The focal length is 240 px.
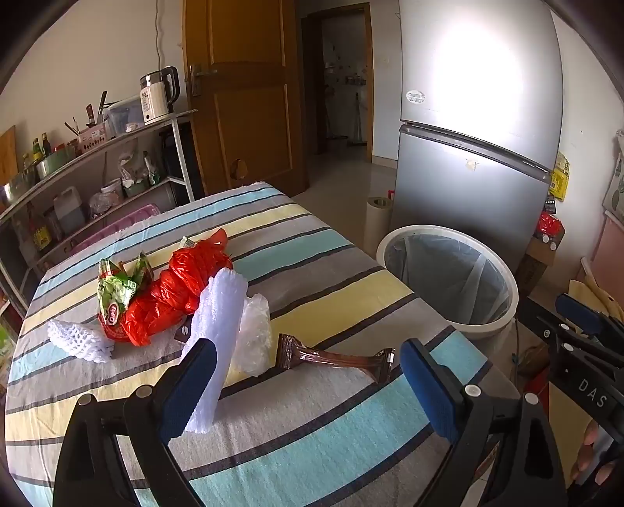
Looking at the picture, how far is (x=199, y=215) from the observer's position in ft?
1.260

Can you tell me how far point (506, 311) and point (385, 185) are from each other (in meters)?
1.834

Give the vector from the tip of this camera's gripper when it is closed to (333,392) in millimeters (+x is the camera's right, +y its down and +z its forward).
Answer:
(17, 50, 23)

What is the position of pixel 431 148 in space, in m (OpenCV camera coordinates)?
(0.345, -0.351, 0.549)

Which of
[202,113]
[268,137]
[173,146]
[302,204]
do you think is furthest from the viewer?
[302,204]

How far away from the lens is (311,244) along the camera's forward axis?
0.292m

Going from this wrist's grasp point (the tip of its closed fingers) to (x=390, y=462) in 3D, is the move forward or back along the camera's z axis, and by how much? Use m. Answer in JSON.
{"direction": "back", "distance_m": 0.021}

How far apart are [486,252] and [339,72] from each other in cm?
351.2

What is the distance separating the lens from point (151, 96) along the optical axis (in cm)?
59.7

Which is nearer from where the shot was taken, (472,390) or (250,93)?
(472,390)

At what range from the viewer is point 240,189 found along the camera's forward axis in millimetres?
459

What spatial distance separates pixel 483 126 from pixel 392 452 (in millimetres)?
698

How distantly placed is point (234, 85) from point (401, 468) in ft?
4.758

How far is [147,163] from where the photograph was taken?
3.075 ft

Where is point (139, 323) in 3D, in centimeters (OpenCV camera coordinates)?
(-14.3, 4.2, 16.1)

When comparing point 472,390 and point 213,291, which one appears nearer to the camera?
point 472,390

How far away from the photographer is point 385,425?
0.131 meters

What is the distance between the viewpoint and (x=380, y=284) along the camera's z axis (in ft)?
0.767

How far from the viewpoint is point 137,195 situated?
0.954 meters

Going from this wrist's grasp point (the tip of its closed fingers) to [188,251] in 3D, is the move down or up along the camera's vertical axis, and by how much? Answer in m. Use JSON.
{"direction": "up", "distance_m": 0.053}

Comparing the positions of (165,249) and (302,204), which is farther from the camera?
(302,204)

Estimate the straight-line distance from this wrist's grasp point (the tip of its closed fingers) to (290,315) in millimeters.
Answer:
82

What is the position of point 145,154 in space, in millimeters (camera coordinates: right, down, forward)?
(-866, -627, 934)

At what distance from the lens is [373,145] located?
7.441ft

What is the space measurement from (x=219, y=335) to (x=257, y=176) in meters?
1.385

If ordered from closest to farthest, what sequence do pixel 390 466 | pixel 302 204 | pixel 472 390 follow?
1. pixel 472 390
2. pixel 390 466
3. pixel 302 204

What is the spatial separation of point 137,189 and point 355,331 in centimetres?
128.1
